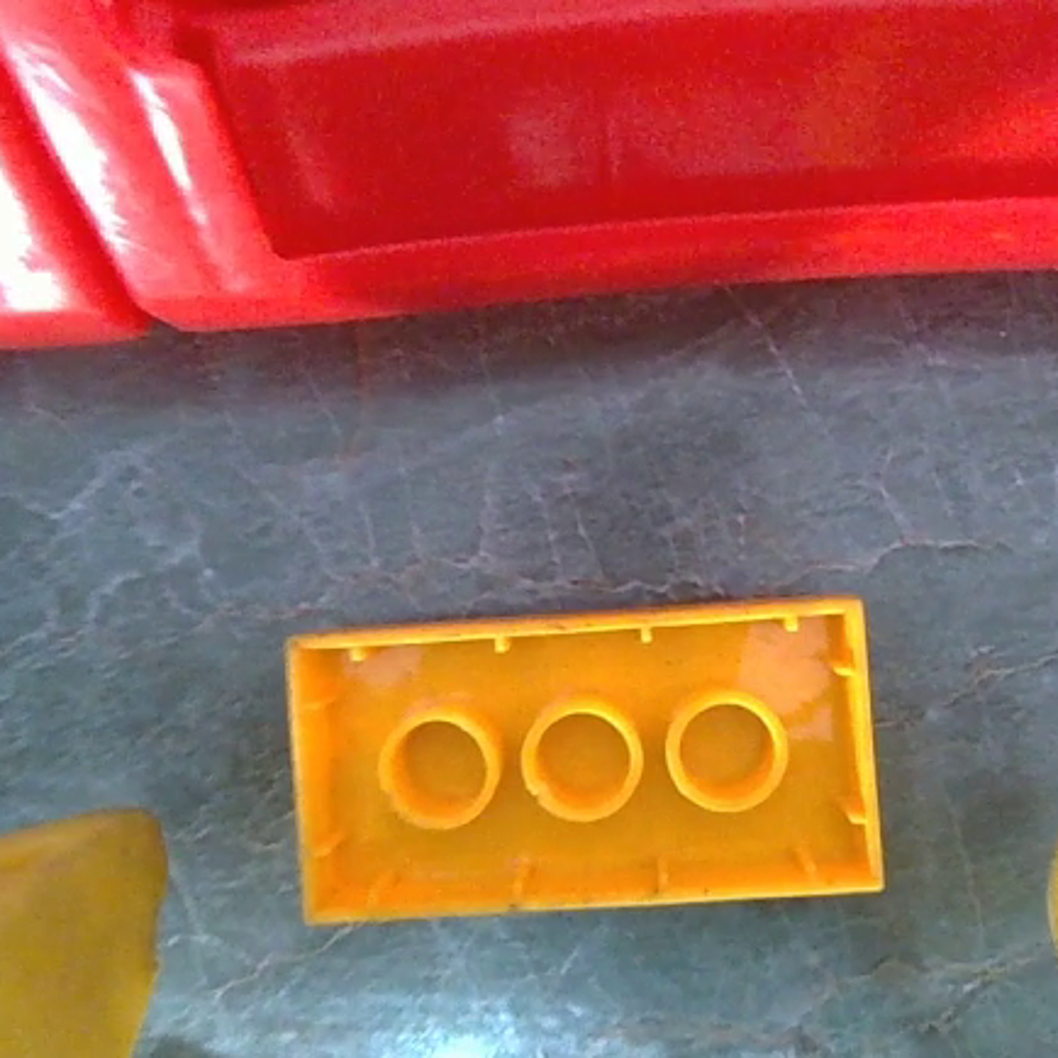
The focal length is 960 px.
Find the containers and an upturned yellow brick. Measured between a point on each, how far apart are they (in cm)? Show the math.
Containers: pixel (744, 93), depth ~ 7.9 cm
Upturned yellow brick: pixel (586, 759), depth ~ 11.0 cm
Gap in the image plane ~ 6.5 cm
Depth gap = 11.0 - 7.9 = 3.1 cm
Total distance = sqrt(gap in the image plane**2 + depth gap**2) = sqrt(6.5**2 + 3.1**2) = 7.2 cm
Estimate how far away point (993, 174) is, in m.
0.084
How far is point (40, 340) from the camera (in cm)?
9.2
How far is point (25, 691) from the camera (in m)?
0.120
